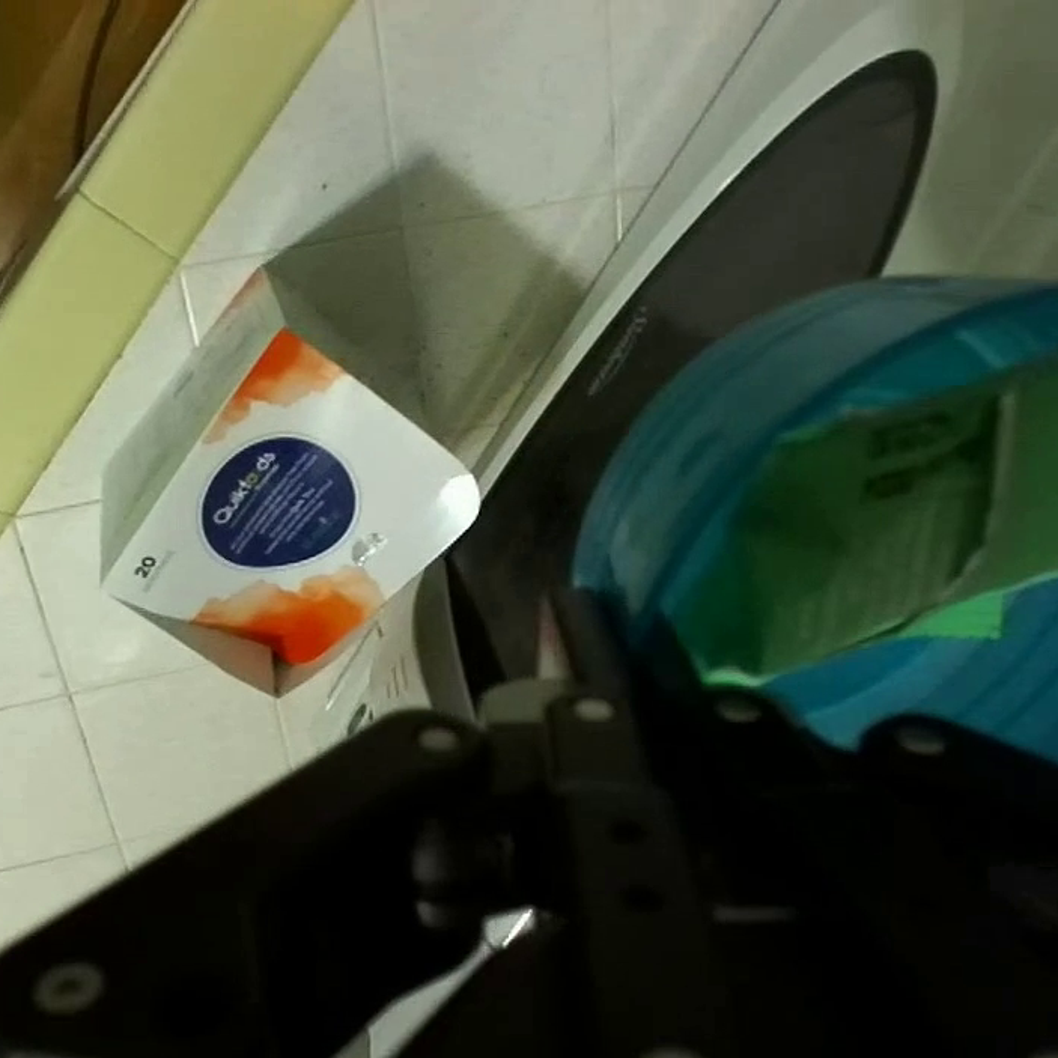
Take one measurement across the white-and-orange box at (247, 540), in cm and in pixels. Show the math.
Real size ≈ 13.3 cm
Edge pixels: (174, 632), (369, 389)
Size in pixels = √((369 - 174)² + (632 - 389)²) = 312 px
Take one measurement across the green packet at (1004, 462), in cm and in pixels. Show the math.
Real size ≈ 2.7 cm
Edge pixels: (979, 385), (1043, 579)
Size in pixels = √((1043 - 979)² + (579 - 385)²) = 204 px
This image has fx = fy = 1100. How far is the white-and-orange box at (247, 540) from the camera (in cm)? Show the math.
Depth = focal length · real size / size in pixels = 1100 · 13.3 / 312 = 46.9 cm
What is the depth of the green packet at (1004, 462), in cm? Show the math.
Depth = focal length · real size / size in pixels = 1100 · 2.7 / 204 = 14.6 cm
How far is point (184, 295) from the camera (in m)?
0.528
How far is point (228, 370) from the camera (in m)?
0.445
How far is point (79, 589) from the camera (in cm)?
58.2
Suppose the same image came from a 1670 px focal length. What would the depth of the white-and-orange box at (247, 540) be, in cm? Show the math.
Depth = focal length · real size / size in pixels = 1670 · 13.3 / 312 = 71.2 cm
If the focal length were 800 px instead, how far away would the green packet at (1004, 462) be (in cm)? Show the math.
Depth = focal length · real size / size in pixels = 800 · 2.7 / 204 = 10.6 cm
